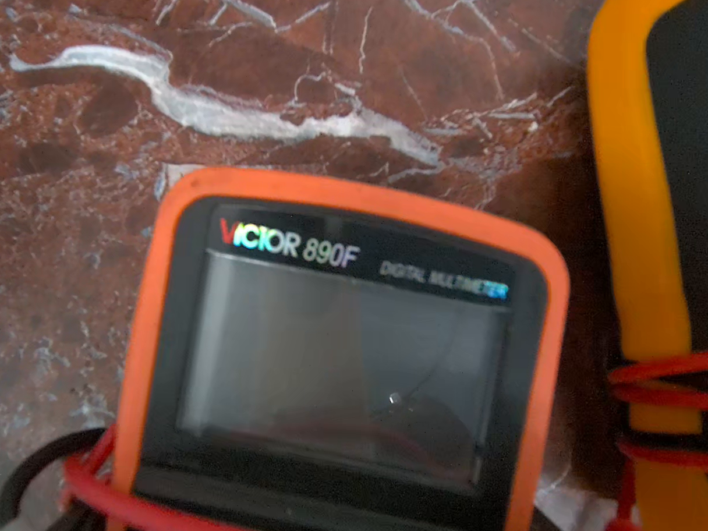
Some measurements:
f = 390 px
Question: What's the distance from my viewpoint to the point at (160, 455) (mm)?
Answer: Approximately 62 mm.

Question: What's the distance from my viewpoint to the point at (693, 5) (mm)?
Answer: Approximately 87 mm.

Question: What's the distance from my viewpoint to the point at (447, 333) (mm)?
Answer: Approximately 70 mm.

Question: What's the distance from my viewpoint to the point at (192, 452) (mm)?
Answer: Approximately 63 mm.

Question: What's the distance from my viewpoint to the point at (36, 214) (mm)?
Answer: Approximately 102 mm.

